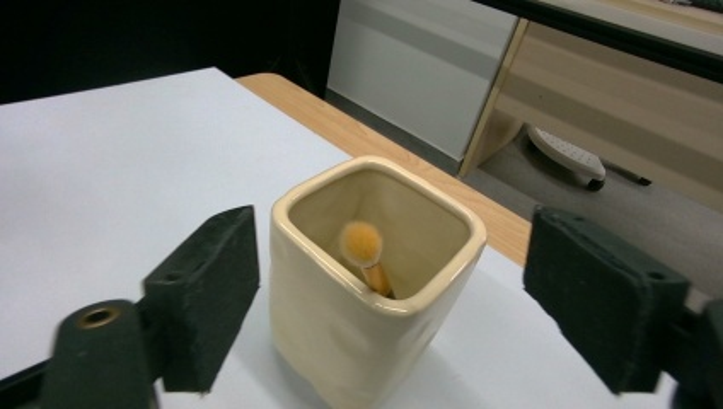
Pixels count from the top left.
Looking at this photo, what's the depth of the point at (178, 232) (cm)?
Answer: 27.8
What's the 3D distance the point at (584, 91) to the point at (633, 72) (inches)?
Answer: 5.1
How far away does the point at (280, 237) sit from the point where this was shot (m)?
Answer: 0.153
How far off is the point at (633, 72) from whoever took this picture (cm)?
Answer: 102.4
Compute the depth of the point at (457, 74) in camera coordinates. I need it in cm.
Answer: 135.0
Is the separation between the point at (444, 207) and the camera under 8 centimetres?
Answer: No
